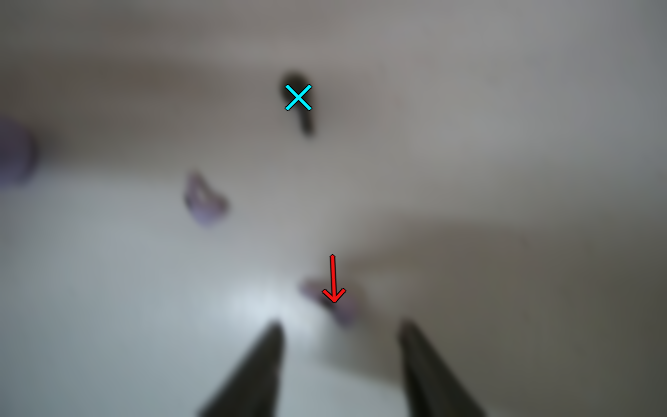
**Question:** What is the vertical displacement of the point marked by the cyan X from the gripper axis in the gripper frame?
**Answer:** Approximately 3.1 inches up.

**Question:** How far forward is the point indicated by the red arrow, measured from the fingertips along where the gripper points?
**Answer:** Roughly 0.9 inches ahead of the tips.

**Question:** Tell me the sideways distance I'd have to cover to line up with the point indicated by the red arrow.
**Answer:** From here, 0.1 inches to the left.

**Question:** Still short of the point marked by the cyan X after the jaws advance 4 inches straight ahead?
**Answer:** no

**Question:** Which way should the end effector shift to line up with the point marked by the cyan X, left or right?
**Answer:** The answer is left.

